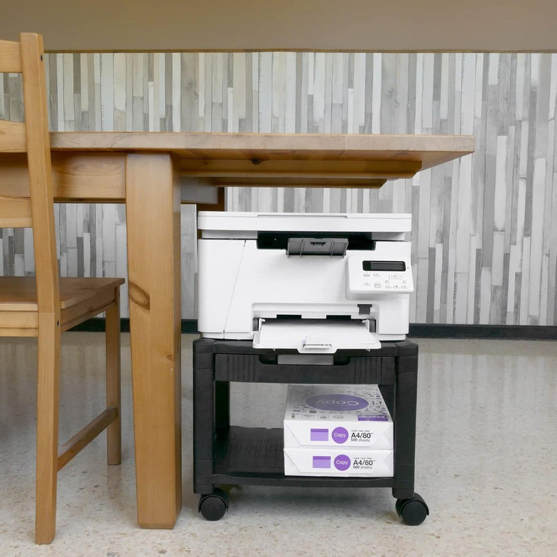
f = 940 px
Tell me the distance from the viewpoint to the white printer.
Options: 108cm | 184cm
184cm
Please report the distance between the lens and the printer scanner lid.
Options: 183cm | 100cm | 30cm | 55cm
183cm
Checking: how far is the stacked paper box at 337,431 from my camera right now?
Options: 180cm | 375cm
180cm
